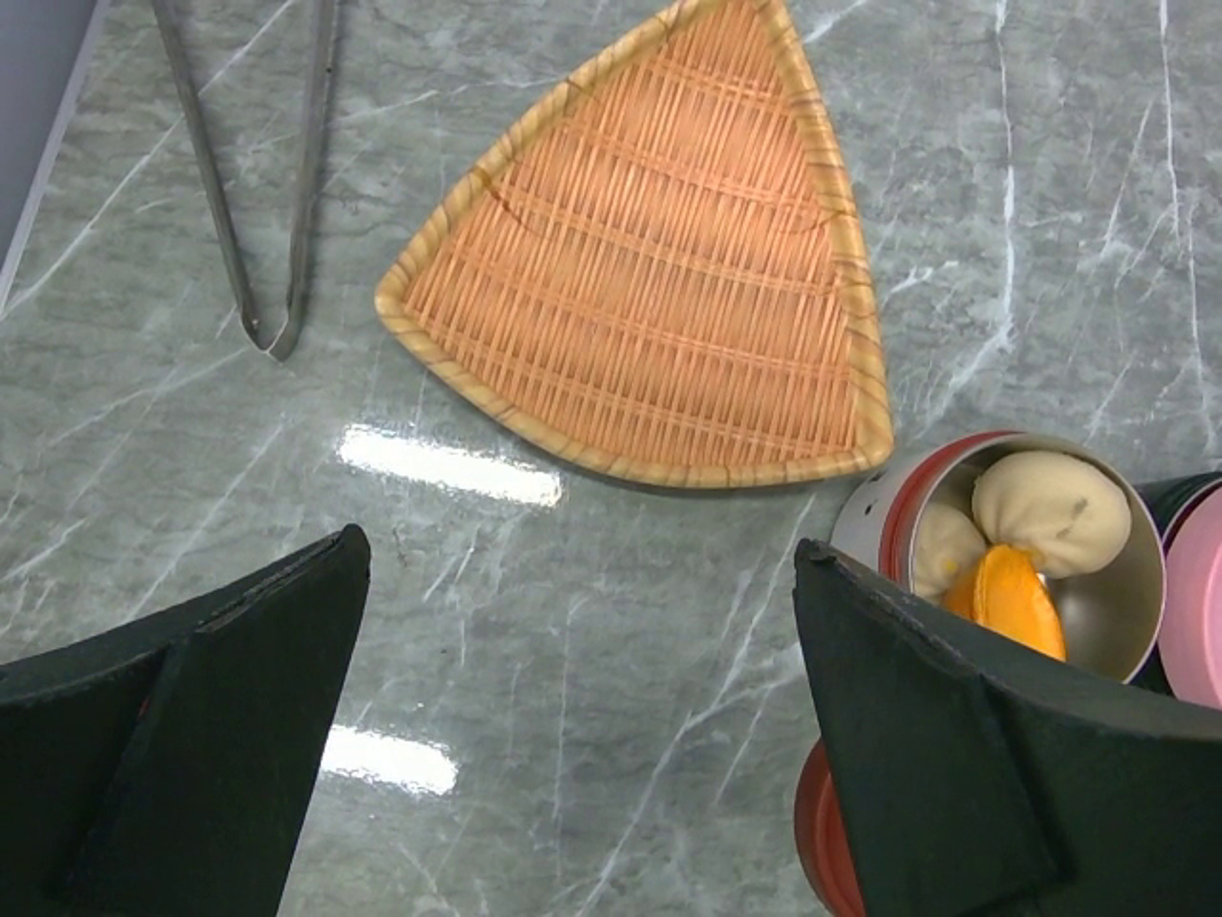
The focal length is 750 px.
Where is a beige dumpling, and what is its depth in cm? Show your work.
Location: (1051, 505)
Endpoints: (1028, 548), (1083, 461)
Apparent size = sqrt((1083 - 1028)**2 + (548 - 461)**2) = 103 px
Physical size ~ 4.1 cm
Distance = focal length * physical size / apparent size = 750 * 4.1 / 103 = 29.9 cm
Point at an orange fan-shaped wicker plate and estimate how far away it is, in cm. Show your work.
Location: (638, 285)
Endpoints: (377, 307), (856, 220)
Apparent size = sqrt((856 - 377)**2 + (307 - 220)**2) = 487 px
Physical size ~ 21.8 cm
Distance = focal length * physical size / apparent size = 750 * 21.8 / 487 = 33.6 cm
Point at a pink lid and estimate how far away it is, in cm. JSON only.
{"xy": [1190, 640], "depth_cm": 28.7}
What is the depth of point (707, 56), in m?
0.339
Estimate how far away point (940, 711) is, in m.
0.084
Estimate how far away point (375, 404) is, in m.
0.345
